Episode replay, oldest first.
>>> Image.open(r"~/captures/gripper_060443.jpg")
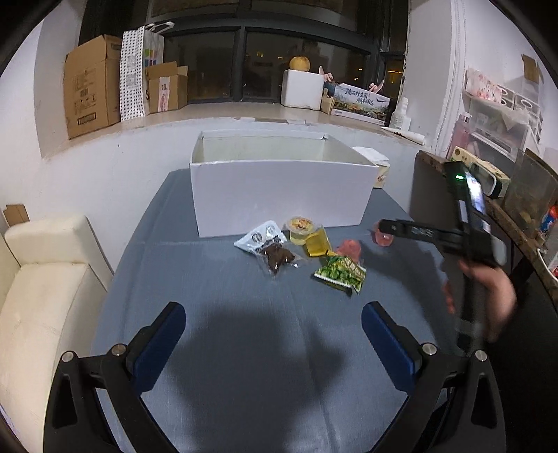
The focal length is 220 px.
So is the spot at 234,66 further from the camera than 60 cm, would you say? Yes.
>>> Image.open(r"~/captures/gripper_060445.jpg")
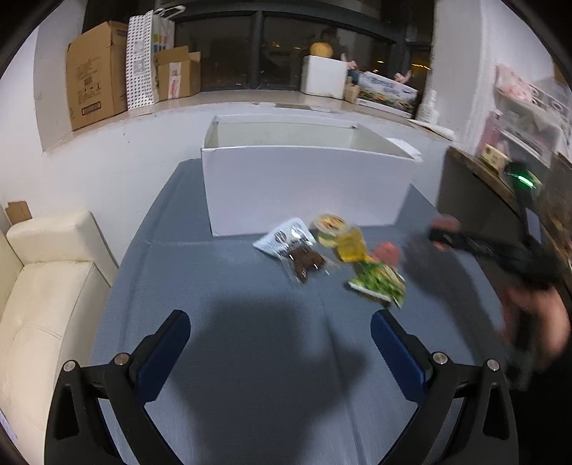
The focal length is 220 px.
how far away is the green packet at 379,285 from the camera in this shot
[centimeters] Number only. 20.9
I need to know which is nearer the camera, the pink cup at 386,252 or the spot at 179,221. pink cup at 386,252
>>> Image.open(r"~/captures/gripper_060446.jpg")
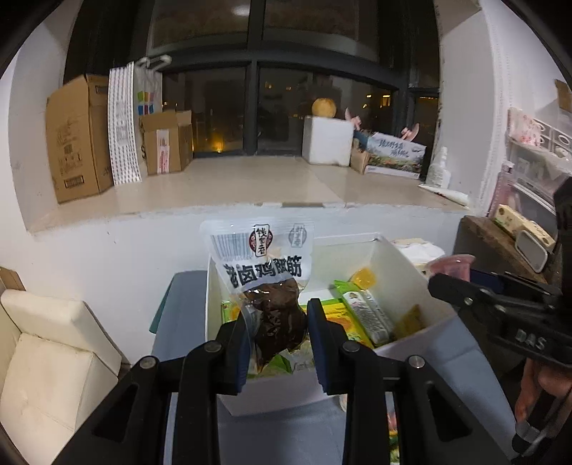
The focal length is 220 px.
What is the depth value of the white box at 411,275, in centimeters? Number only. 29.0
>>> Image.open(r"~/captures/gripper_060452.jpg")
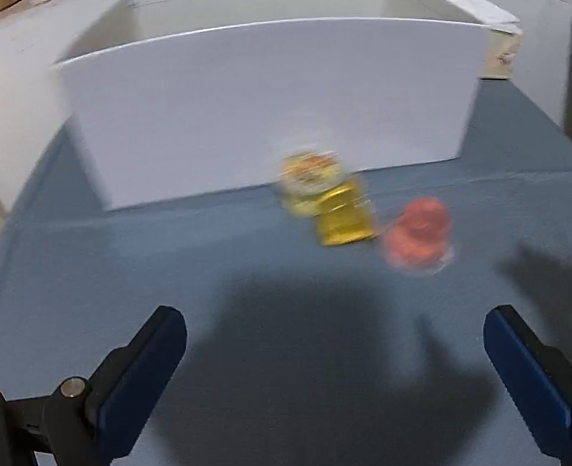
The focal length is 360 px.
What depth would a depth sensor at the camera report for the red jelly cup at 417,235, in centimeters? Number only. 19.5
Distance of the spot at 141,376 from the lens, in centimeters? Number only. 8.4
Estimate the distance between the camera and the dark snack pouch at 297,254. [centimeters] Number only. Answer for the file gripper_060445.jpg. 25.2
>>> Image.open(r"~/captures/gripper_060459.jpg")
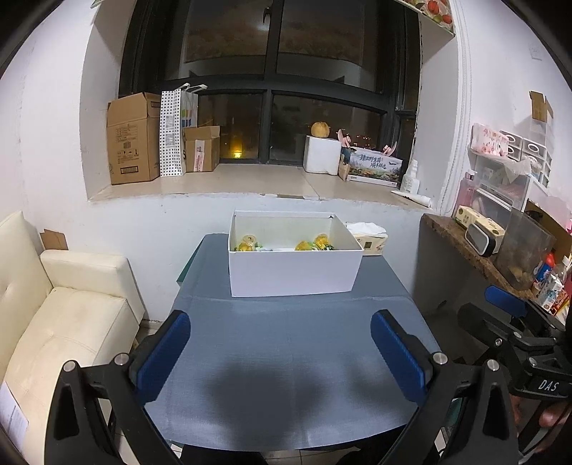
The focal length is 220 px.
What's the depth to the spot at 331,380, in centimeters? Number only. 31.3
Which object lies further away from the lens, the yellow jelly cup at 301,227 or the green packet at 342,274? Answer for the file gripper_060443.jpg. yellow jelly cup
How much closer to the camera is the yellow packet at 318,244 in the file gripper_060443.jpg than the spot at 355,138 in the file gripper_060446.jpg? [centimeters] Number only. 42.2
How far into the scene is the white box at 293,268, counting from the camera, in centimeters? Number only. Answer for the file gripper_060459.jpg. 44.4
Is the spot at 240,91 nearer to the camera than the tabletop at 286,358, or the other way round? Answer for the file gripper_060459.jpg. tabletop at 286,358
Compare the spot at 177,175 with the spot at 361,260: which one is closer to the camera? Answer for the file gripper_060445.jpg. spot at 361,260
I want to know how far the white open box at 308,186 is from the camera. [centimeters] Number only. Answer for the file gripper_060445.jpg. 24.9
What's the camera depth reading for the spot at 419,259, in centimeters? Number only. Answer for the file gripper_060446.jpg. 36.3
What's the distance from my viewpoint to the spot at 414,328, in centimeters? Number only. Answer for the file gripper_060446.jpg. 25.5
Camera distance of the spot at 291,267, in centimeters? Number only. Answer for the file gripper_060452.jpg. 21.4
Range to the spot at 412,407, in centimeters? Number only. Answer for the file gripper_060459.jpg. 25.0
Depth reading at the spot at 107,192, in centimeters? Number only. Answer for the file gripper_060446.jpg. 49.2
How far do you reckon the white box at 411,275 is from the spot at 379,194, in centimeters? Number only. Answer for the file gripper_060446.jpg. 31.3
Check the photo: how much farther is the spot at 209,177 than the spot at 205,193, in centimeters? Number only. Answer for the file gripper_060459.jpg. 18.0
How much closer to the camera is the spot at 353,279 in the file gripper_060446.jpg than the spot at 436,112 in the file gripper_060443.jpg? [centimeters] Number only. 14.8
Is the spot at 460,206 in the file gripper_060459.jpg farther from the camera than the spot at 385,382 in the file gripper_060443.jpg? Yes.
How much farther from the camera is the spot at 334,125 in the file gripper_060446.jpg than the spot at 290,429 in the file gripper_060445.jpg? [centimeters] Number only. 55.1
